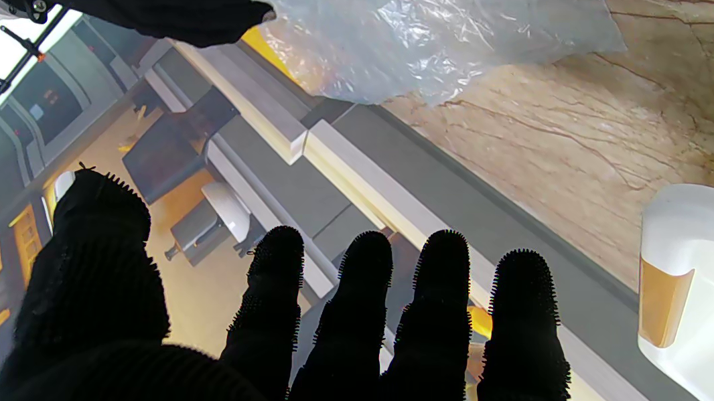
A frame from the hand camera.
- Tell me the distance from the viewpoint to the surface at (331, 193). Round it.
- Maybe 59 cm.
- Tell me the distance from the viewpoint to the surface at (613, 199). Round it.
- Maybe 33 cm.
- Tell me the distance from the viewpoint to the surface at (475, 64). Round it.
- Maybe 30 cm.
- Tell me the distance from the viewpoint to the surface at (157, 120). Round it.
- Maybe 77 cm.
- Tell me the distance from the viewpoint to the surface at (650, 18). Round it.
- Maybe 18 cm.
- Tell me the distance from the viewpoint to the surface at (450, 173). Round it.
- Maybe 56 cm.
